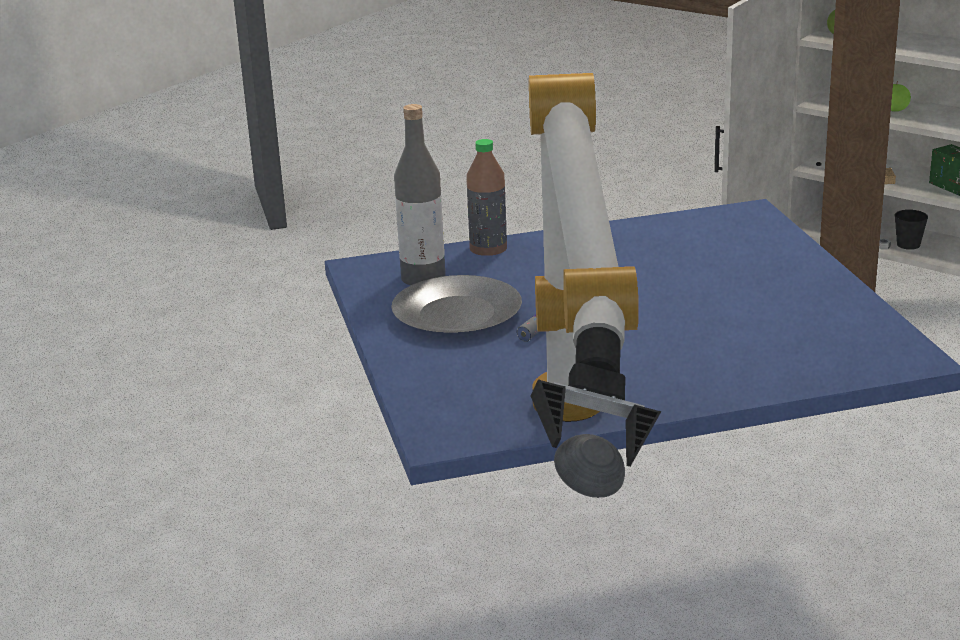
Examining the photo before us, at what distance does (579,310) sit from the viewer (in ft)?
5.870

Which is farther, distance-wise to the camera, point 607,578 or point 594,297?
point 607,578

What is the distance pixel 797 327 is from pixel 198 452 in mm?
1470

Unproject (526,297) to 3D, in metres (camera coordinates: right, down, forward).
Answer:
(0.076, -0.037, 2.482)

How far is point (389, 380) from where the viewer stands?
2.249m

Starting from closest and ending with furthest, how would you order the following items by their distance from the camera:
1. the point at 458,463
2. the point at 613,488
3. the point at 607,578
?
the point at 613,488
the point at 458,463
the point at 607,578

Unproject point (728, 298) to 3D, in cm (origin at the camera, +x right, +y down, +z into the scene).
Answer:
(40.2, -3.5, 244.9)

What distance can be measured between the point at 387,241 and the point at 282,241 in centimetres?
30.1

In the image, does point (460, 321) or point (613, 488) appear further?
point (460, 321)

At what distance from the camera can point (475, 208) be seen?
8.544ft

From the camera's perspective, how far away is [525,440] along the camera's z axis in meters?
2.080

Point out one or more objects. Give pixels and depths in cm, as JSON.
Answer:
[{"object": "plate", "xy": [456, 303], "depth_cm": 246.3}, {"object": "battery", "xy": [528, 329], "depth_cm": 232.9}]

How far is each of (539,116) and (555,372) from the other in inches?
14.41

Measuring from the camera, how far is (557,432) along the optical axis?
164.7cm

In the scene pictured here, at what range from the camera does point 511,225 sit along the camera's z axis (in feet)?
14.208

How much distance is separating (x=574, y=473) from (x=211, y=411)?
1951 millimetres

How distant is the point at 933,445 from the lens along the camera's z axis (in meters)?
3.189

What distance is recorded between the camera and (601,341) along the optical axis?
1.739 metres
